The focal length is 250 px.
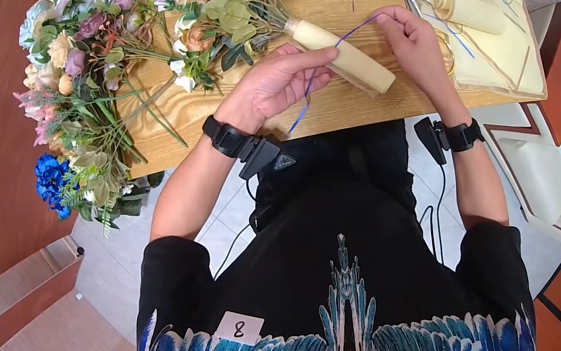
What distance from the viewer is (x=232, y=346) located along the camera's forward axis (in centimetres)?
17.7

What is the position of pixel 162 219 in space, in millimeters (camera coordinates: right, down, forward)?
(-160, 59, 315)

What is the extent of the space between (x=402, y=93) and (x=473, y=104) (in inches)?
5.51

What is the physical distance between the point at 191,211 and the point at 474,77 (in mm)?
492

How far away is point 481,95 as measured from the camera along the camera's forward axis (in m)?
0.32

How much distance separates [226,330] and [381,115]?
344 mm

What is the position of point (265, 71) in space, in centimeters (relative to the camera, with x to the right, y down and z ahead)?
(-1.7, -11.8, 27.4)

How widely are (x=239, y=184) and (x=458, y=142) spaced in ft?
3.07

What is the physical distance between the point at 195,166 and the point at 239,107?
93mm

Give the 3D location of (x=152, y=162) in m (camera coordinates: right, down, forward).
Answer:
(-0.226, -0.023, 0.406)

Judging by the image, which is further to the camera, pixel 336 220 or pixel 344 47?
pixel 336 220

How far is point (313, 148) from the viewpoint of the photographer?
520 mm

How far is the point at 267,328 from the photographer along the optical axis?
0.615ft

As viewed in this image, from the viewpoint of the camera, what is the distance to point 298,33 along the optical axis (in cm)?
27.4

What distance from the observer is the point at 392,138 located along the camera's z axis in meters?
0.49

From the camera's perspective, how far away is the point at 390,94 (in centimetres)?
34.8

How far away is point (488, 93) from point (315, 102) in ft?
1.04

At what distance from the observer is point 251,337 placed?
0.18m

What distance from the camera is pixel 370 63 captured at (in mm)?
263
